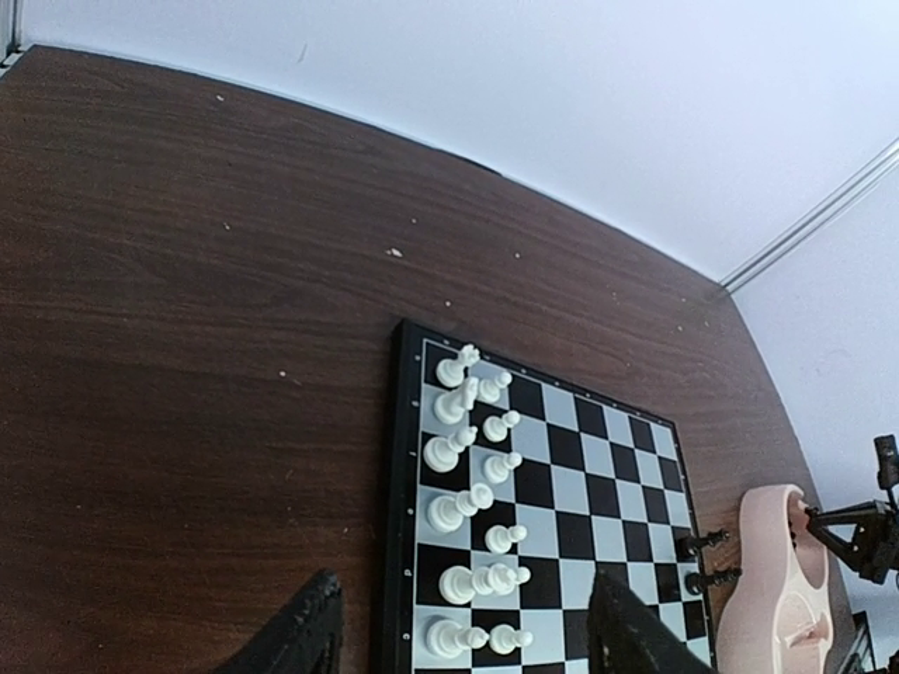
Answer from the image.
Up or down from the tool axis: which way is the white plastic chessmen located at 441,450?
down
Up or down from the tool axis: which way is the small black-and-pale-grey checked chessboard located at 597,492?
down
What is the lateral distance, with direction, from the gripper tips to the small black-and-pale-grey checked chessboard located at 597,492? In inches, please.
right: 3.6 inches
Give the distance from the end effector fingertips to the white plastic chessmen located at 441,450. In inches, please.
6.1 inches
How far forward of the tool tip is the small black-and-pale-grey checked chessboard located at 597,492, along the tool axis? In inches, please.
7.1 inches
